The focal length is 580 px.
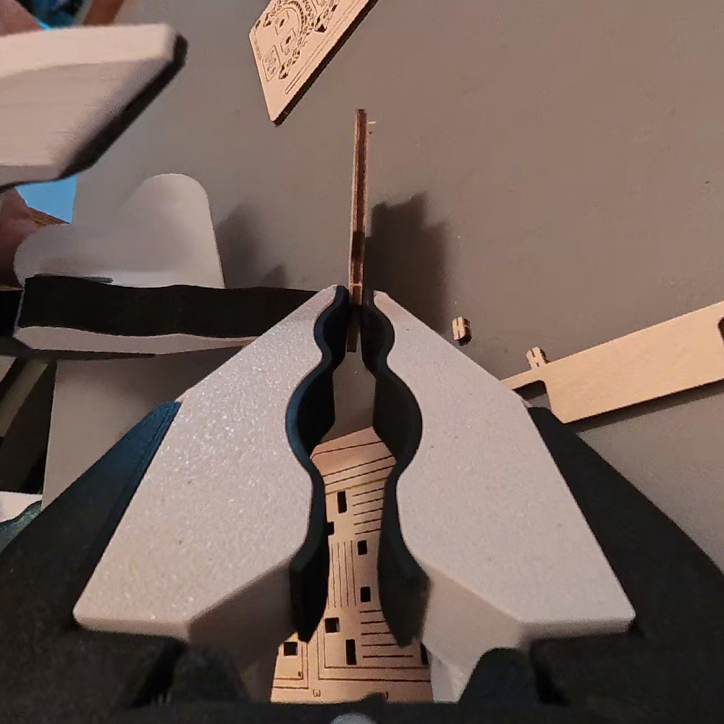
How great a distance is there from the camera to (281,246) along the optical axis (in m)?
0.229

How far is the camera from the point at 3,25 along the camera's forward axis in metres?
0.154

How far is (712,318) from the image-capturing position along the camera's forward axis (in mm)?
104

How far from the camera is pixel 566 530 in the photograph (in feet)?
0.245

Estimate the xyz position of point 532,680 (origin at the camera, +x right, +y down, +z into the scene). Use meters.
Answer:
(0.017, 0.032, 0.059)

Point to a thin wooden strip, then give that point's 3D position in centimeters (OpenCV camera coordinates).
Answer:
[360,192], at (-0.1, -3.9, 13.5)

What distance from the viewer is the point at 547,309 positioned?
0.134 meters

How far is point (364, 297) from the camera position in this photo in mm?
129

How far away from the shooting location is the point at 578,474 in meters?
0.083

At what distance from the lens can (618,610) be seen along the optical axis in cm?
6.6
